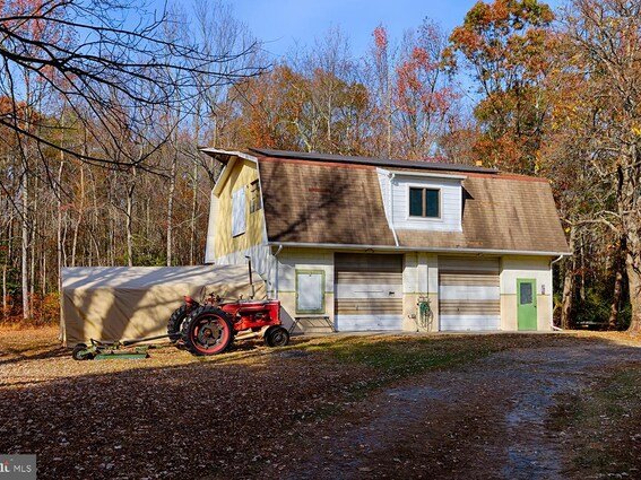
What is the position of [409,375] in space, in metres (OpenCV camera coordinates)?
(1.68, 2.56, 11.84)

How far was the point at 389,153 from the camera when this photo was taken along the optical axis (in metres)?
34.7

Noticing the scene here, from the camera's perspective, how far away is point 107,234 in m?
34.2

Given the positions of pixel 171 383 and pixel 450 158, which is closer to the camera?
pixel 171 383

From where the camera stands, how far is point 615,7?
20946 millimetres

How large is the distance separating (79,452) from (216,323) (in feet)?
30.4

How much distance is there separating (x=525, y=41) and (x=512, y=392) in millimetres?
28290

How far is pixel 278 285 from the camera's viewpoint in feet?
64.4

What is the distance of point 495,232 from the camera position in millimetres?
22068

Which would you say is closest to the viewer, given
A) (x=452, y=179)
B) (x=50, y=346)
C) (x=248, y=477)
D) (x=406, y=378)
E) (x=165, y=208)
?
(x=248, y=477)

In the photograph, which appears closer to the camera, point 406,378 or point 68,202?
point 406,378

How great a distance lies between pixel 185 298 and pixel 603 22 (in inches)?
643

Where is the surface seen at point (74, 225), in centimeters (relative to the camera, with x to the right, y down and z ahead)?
(-1153, -69, 2936)

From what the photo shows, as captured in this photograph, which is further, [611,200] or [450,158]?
[450,158]

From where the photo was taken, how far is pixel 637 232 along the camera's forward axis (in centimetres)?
2153

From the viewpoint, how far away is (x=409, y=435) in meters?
7.37

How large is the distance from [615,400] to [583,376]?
2.34 metres

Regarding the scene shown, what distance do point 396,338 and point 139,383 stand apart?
965 cm

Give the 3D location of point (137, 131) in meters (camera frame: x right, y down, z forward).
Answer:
(-1.94, -1.15, 6.65)

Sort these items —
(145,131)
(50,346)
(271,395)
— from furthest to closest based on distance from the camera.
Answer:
(50,346) > (271,395) > (145,131)

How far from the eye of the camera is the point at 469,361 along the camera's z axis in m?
13.7

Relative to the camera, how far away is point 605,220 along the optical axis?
21993 mm

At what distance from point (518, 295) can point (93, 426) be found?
59.3 feet
